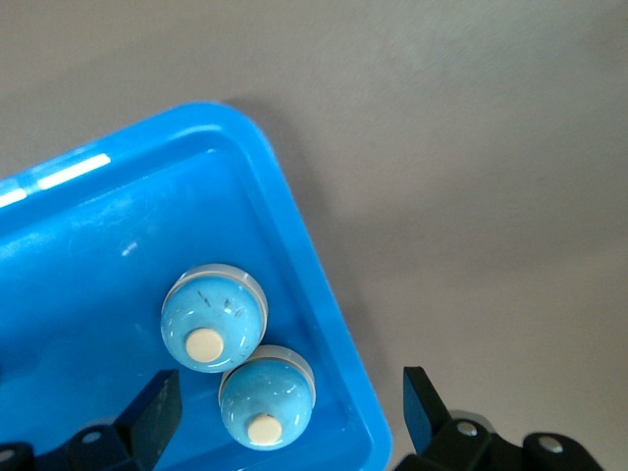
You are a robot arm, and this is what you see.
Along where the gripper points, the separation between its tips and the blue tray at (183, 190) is 6.9 centimetres.
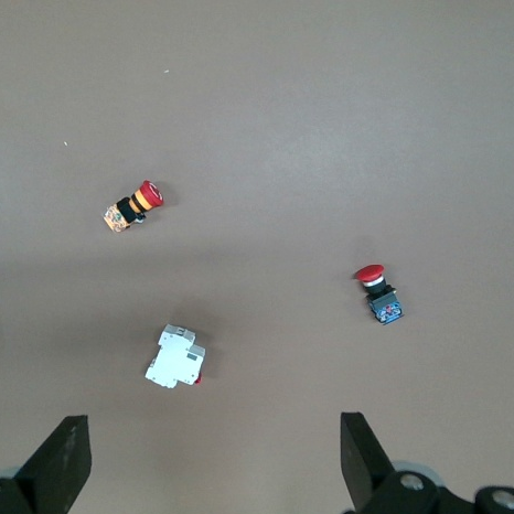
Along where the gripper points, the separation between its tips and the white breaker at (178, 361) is 41.2 centimetres.
